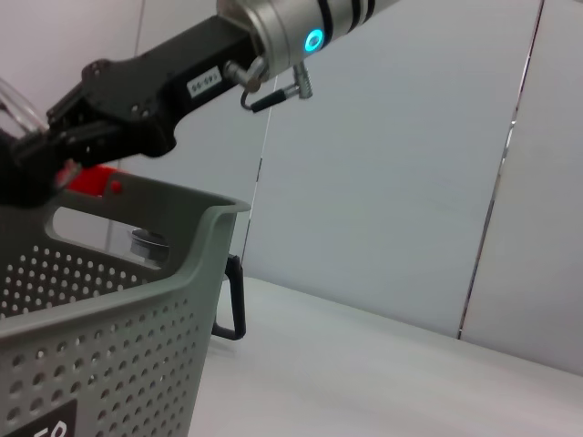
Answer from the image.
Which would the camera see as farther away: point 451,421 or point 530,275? Point 530,275.
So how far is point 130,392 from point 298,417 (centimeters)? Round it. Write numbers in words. Twenty-five centimetres.
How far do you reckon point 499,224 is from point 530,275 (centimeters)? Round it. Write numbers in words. Nine centimetres.
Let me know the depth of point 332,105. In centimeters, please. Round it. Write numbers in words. Ninety-one centimetres.
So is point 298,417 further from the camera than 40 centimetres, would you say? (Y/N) Y.
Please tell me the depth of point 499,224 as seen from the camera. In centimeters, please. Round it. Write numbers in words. Eighty-three centimetres.
